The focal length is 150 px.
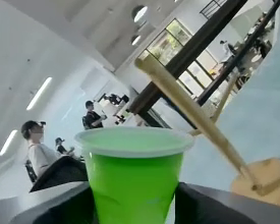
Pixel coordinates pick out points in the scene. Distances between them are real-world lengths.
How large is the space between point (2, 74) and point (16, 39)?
1008mm

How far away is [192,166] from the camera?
49.2 centimetres

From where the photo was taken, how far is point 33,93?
448.5cm

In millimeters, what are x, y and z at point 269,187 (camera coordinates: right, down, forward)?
(254, 150, 236)

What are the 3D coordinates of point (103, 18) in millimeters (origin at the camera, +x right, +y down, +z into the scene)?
(-1147, -2956, 4354)

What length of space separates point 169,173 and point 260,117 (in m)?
0.45

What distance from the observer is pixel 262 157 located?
30.7 centimetres

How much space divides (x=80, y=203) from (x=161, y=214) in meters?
0.06

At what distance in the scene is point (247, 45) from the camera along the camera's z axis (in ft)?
2.37

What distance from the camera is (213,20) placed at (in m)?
0.65

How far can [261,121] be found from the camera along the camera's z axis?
1.243 ft

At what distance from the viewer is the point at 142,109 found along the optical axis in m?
0.70

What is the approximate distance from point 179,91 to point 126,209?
0.465ft

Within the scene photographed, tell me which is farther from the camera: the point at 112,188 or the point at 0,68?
the point at 0,68

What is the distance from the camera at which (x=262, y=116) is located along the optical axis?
0.39 meters

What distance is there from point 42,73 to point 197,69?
5559 mm

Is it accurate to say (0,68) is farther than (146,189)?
Yes

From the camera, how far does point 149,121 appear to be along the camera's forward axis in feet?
2.37

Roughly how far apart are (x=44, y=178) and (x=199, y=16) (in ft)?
25.08

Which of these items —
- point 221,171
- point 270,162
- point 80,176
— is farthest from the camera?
point 80,176

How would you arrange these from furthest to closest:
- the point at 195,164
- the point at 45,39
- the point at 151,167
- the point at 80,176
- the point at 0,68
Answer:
the point at 45,39
the point at 0,68
the point at 80,176
the point at 195,164
the point at 151,167

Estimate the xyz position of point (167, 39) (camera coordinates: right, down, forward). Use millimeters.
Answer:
(1214, -3169, 6298)

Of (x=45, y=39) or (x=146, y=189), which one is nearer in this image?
(x=146, y=189)
